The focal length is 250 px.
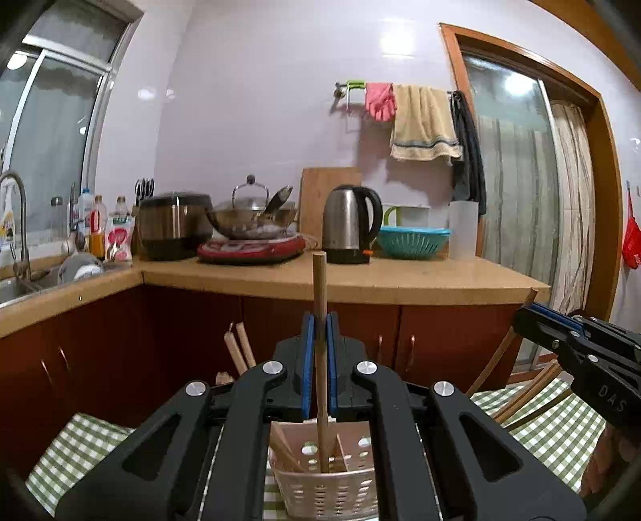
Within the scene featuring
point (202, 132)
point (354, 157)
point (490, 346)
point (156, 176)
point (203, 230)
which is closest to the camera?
point (490, 346)

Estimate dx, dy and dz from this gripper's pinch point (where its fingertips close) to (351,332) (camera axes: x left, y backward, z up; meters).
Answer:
(-0.069, -0.397, -0.130)

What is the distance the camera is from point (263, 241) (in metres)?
0.728

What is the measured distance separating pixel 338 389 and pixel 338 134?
110.7cm

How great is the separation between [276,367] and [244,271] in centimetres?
55.6

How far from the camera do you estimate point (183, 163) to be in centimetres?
114.6

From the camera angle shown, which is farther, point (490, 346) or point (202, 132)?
point (202, 132)

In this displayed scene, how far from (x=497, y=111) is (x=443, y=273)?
1.322 metres

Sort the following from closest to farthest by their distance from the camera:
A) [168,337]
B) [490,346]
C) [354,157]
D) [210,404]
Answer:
[210,404]
[490,346]
[168,337]
[354,157]

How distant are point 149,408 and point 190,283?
19.17 inches

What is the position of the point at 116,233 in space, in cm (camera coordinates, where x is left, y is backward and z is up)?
(81.7, -73.3, 10.2)

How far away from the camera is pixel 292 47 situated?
3.128 ft

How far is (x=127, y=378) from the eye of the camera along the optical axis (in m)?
0.497

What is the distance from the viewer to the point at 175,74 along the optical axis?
1.080 metres

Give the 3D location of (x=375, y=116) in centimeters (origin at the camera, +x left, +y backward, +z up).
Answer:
(-21.6, -83.6, 55.6)

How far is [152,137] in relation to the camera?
3.661ft

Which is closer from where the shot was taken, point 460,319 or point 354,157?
point 460,319

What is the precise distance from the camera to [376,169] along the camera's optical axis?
1000mm

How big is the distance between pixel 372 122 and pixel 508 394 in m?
1.101

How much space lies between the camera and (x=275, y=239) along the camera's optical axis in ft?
2.507

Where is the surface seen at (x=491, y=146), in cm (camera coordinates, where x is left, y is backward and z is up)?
(-101.8, -110.2, 66.6)

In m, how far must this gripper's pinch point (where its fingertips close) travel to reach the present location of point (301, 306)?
0.411

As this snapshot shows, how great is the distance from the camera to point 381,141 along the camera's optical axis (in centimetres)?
97.6

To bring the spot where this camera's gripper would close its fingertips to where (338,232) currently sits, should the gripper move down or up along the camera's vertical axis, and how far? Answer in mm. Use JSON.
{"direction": "up", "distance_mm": 110}

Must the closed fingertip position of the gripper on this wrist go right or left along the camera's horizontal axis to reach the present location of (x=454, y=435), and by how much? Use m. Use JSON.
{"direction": "right", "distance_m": 0.036}

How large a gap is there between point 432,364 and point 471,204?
55.3 centimetres

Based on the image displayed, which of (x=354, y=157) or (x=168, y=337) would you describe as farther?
(x=354, y=157)
